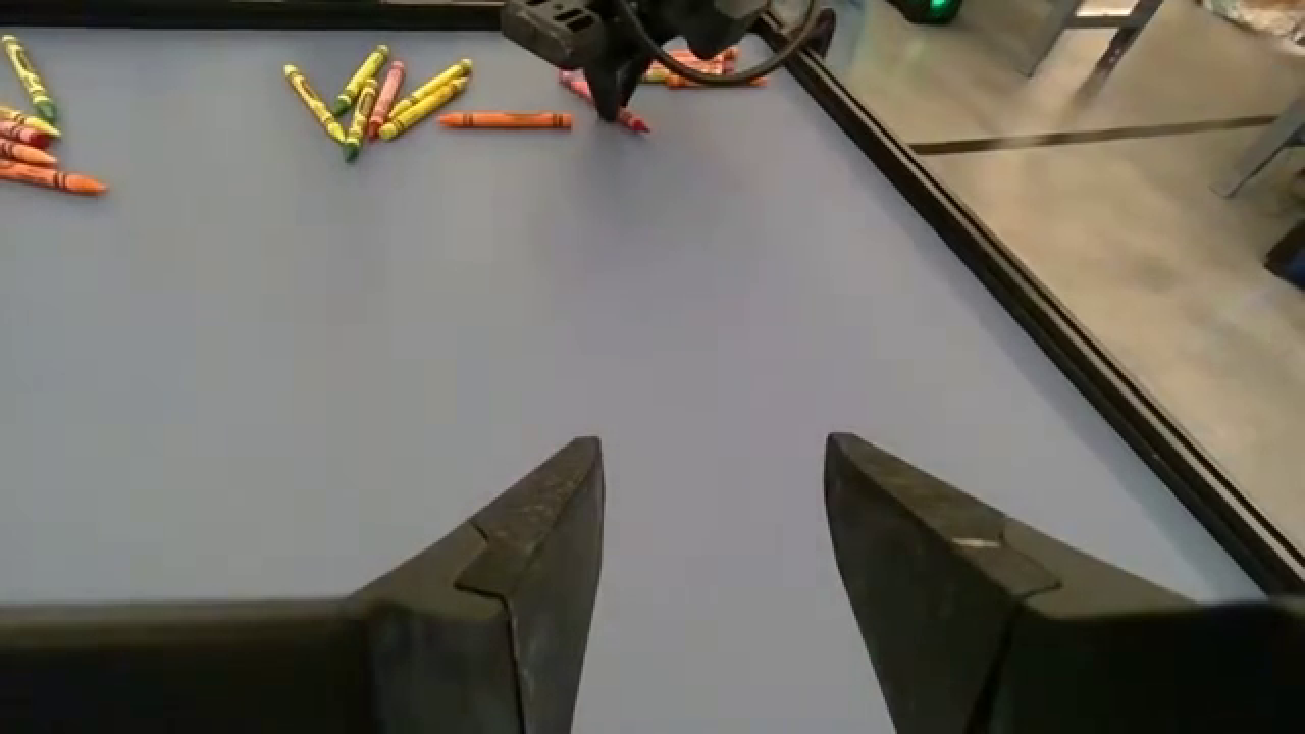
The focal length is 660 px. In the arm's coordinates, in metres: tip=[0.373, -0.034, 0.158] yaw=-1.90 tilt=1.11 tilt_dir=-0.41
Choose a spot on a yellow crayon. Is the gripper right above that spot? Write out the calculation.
Yellow crayon: at (451, 90)
Going straight down, the gripper lands at: (609, 733)
Error right in the image ≈ -0.131 m
Error up in the image ≈ 0.395 m
Image right, in the arm's axes = (cos(yaw), sin(yaw)) = (cos(-1.90), sin(-1.90)) = (-0.323, -0.946)
Image up, in the arm's axes = (-sin(yaw), cos(yaw)) = (0.946, -0.323)
Move = error right · image right + error up · image up = -0.131 · (-0.323, -0.946) + 0.395 · (0.946, -0.323) = (0.416, -0.004) m
New position = tip + move = (0.373, -0.034) + (0.416, -0.004) = (0.789, -0.038) m
Distance to move = √(0.416² + (-0.004)²) = 0.416 m
Lined up (within 0.02 m)? 0.416 ≥ 0.02, so no
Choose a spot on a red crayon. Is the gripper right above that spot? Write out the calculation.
Red crayon: at (641, 129)
Going straight down, the gripper lands at: (609, 733)
Error right in the image ≈ 0.005 m
Error up in the image ≈ 0.391 m
Image right, in the arm's axes = (cos(yaw), sin(yaw)) = (cos(-1.90), sin(-1.90)) = (-0.323, -0.946)
Image up, in the arm's axes = (-sin(yaw), cos(yaw)) = (0.946, -0.323)
Move = error right · image right + error up · image up = 0.005 · (-0.323, -0.946) + 0.391 · (0.946, -0.323) = (0.368, -0.131) m
New position = tip + move = (0.373, -0.034) + (0.368, -0.131) = (0.741, -0.165) m
Distance to move = √(0.368² + (-0.131)²) = 0.391 m
Lined up (within 0.02 m)? 0.391 ≥ 0.02, so no
